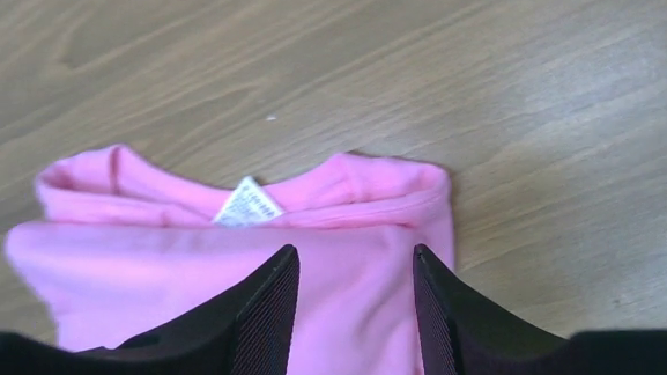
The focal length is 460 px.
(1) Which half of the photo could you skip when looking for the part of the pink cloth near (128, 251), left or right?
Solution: right
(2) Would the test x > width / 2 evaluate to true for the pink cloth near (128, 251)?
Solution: no
